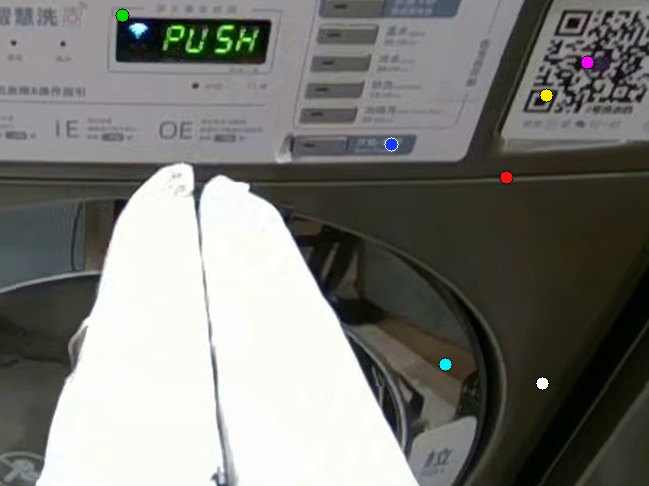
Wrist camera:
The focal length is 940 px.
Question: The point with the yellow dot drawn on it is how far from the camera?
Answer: Roughly 19.8 in.

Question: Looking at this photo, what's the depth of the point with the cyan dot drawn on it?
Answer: Roughly 25.7 in.

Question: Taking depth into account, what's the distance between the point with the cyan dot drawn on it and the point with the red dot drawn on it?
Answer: Roughly 6.3 in.

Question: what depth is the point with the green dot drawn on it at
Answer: Roughly 16.2 in.

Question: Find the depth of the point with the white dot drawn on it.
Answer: Roughly 27.3 in.

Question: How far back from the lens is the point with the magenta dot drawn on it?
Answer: Roughly 19.6 in.

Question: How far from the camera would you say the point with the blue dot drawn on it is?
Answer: Roughly 19.5 in.

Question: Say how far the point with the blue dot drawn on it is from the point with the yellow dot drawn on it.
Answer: Roughly 3.1 in.

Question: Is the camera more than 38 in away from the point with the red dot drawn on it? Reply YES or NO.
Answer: NO.

